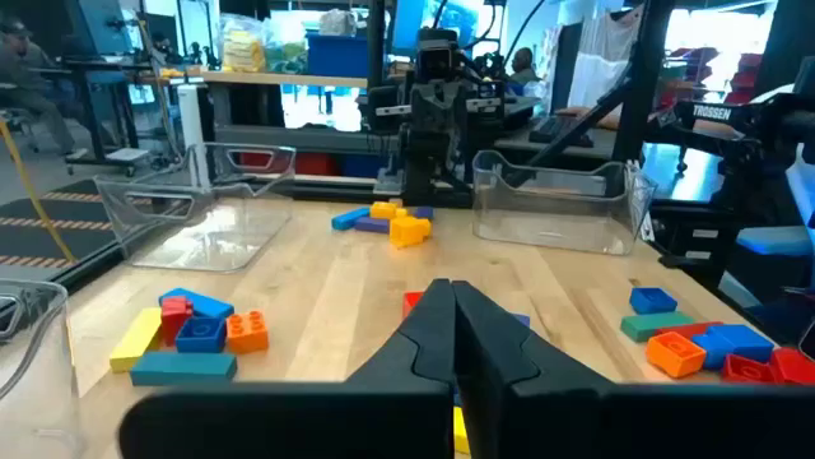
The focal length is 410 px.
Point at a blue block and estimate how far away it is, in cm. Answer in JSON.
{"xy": [166, 369], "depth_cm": 31.1}
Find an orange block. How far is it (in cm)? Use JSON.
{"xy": [675, 355], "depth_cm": 34.3}
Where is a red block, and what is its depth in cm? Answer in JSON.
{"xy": [745, 370], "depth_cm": 33.9}
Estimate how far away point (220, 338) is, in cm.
34.6
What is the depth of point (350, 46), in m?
2.027
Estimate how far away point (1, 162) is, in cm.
326.7
